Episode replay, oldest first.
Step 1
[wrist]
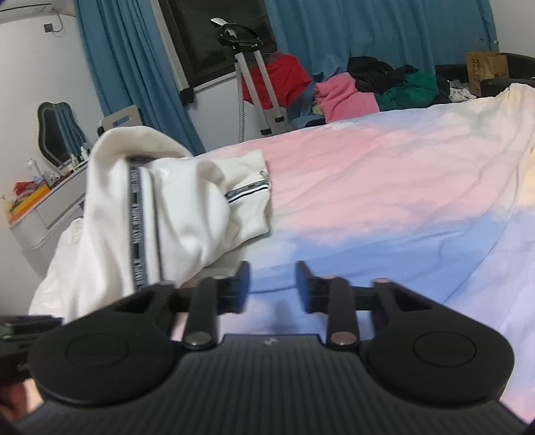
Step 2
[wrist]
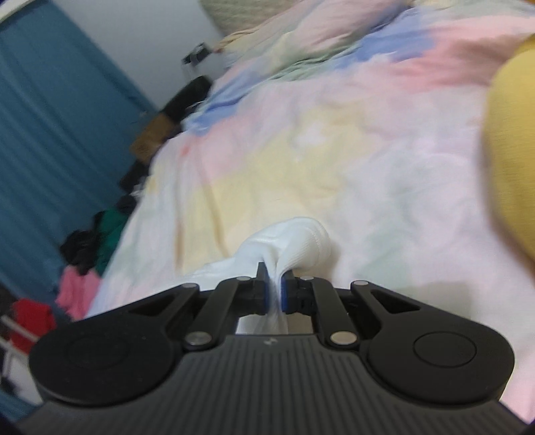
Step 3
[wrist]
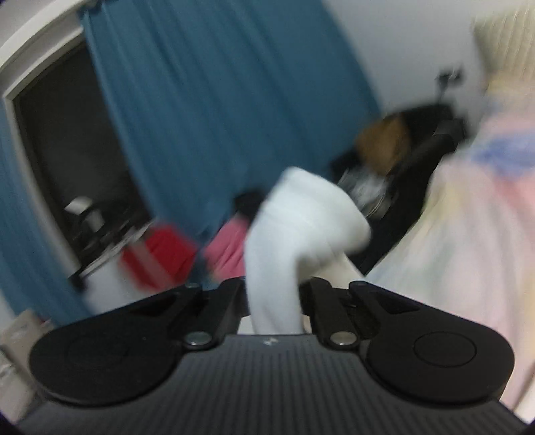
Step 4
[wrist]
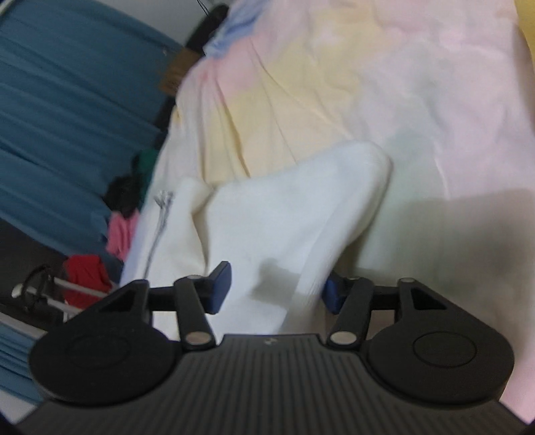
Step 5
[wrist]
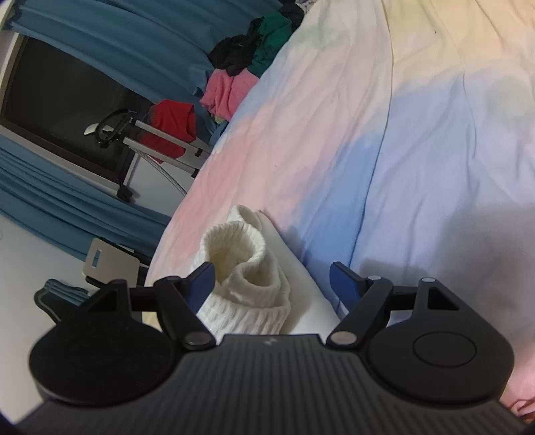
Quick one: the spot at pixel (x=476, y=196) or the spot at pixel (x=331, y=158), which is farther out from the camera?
The spot at pixel (x=331, y=158)
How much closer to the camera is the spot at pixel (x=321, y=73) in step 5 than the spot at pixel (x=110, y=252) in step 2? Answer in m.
0.59 meters
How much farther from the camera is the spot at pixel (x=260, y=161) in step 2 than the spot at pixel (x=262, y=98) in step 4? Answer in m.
0.06 meters
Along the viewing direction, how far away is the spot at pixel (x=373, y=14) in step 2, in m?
0.42 meters
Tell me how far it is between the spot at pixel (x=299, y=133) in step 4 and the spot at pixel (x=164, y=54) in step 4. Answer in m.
1.99 meters
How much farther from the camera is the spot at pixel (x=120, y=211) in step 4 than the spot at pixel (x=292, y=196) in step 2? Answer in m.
0.96 meters
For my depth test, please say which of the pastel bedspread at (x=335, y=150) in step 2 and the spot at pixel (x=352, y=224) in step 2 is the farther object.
The pastel bedspread at (x=335, y=150) in step 2
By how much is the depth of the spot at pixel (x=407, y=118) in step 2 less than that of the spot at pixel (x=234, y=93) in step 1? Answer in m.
1.44 meters
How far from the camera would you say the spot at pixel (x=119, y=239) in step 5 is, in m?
1.90 meters
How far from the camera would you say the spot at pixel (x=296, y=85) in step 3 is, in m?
1.49 meters
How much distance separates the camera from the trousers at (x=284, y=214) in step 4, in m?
0.19 meters
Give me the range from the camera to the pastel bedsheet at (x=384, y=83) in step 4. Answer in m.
0.17 meters
